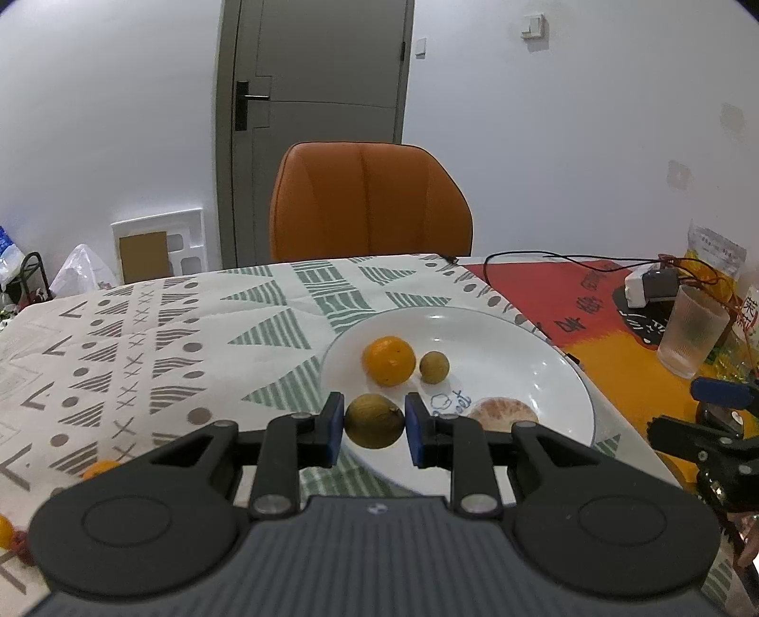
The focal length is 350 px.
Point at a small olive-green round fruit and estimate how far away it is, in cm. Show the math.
Pixel: (375, 423)
Opposite edges: (351, 403), (394, 441)
Span in pixels = sqrt((394 - 351)^2 + (441 - 403)^2) = 57 px
True span ≈ 2.3 cm
Depth = focal length * true span / span in pixels = 350 * 2.3 / 57 = 14.1 cm
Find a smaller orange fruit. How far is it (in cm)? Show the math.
Pixel: (388, 360)
Opposite edges: (375, 340), (403, 382)
Span in pixels = sqrt((403 - 375)^2 + (382 - 340)^2) = 50 px
True span ≈ 3.9 cm
Depth = focal length * true span / span in pixels = 350 * 3.9 / 50 = 27.3 cm
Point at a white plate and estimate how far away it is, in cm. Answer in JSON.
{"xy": [494, 356], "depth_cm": 30.5}
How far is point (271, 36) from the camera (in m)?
1.124
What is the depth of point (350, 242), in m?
0.746
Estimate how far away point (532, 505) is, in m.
0.056
